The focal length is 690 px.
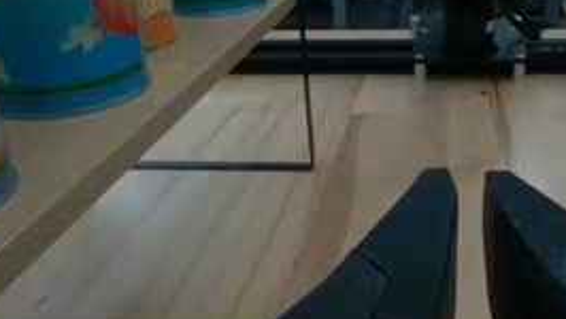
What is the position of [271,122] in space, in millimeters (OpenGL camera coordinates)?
(-8, 36, -663)

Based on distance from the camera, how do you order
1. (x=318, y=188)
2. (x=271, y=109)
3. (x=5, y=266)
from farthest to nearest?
(x=271, y=109)
(x=318, y=188)
(x=5, y=266)

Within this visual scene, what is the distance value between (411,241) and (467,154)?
507 mm

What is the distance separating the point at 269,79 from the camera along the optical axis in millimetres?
773

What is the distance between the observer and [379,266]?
72mm

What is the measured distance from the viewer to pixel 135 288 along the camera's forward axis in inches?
17.21

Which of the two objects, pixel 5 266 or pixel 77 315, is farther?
pixel 77 315

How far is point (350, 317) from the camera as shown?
2.47 inches

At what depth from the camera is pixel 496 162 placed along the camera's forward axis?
1.794 ft

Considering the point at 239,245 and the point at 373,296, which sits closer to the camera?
the point at 373,296

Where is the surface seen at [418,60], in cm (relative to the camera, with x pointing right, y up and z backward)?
(15.0, 11.0, -75.1)

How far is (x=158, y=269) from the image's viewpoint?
1.486 ft

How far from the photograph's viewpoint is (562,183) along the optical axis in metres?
0.50

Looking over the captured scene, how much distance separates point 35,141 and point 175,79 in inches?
2.79

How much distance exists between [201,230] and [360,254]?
0.42 meters

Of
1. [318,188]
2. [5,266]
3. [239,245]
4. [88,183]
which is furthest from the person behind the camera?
[318,188]

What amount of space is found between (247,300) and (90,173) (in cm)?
19.0

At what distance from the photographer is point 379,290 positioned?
67mm

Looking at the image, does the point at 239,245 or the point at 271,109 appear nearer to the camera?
the point at 239,245

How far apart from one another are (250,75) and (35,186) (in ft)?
1.86

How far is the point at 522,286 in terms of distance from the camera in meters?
0.08

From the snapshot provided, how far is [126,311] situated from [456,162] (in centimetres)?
27.7

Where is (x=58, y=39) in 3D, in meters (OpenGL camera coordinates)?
(-0.083, 0.046, -0.278)
